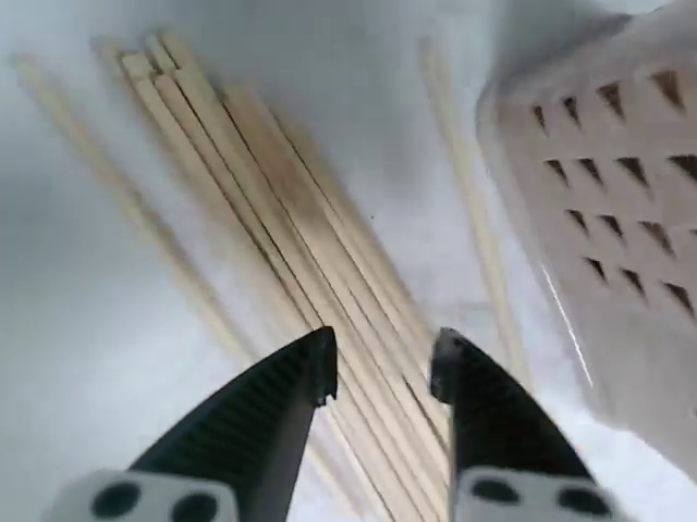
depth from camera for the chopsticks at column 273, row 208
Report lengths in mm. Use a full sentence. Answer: Along the camera's viewing axis, the chopsticks at column 273, row 208 is 164 millimeters out.
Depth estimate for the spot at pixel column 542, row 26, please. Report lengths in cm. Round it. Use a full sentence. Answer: The distance between the lens and the spot at pixel column 542, row 26 is 17 centimeters.
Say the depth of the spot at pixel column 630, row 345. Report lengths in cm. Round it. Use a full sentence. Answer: From where the picture was taken, the spot at pixel column 630, row 345 is about 15 centimeters away.
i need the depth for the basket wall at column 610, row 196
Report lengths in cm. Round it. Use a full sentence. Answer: From the viewpoint of this photo, the basket wall at column 610, row 196 is 13 centimeters away.
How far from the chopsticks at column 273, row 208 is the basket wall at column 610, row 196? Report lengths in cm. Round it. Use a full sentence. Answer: The distance from the basket wall at column 610, row 196 to the chopsticks at column 273, row 208 is 10 centimeters.
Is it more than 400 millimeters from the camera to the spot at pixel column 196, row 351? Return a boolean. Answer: false
